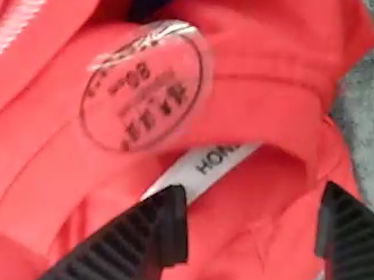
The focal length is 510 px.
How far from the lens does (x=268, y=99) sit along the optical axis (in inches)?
5.79

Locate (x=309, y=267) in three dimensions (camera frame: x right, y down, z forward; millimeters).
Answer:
(41, 43, 175)

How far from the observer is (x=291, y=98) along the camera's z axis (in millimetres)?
147

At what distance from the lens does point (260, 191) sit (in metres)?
0.152

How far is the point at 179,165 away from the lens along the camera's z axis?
0.495 feet

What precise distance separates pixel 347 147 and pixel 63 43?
0.306 feet

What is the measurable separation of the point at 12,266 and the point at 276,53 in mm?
112

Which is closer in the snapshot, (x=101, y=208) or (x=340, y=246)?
(x=340, y=246)

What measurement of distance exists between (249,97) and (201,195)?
0.103 feet

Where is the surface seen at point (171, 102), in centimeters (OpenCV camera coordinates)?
(-0.4, -1.1, 14.6)

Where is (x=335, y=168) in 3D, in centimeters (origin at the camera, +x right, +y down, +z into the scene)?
(4.7, 0.9, 16.3)

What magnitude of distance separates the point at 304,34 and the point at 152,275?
76 mm

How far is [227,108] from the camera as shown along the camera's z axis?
147 mm

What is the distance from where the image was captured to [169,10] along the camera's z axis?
14.6 cm

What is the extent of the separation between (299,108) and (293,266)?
2.30 inches

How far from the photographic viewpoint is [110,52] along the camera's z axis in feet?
0.466

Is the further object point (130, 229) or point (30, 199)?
point (30, 199)

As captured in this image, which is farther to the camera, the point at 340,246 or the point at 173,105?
the point at 173,105

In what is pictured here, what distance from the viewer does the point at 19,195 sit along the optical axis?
15.7cm

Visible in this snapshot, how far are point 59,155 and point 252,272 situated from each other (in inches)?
2.90

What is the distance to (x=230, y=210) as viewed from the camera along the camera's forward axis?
0.148 m
